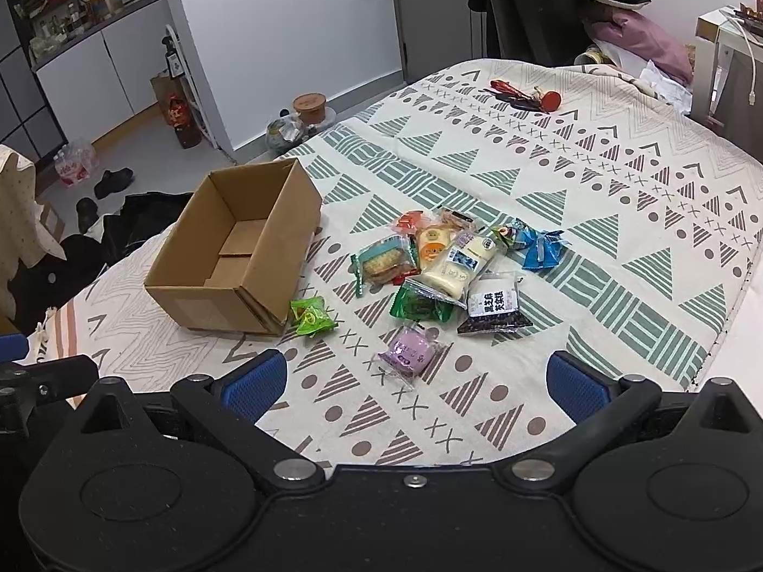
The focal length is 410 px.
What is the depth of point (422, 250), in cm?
45.3
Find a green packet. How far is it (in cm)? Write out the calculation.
Location: (414, 307)
Edge pixels: (394, 299), (448, 320)
Size in the image = √((448 − 394)² + (320 − 299)²) = 58 px
Real size ≈ 5.8 cm
Distance = focal length × real size / size in the image = 410 × 5.8 / 58 = 41.0 cm
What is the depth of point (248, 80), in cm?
137.1
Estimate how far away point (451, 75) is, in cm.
80.9
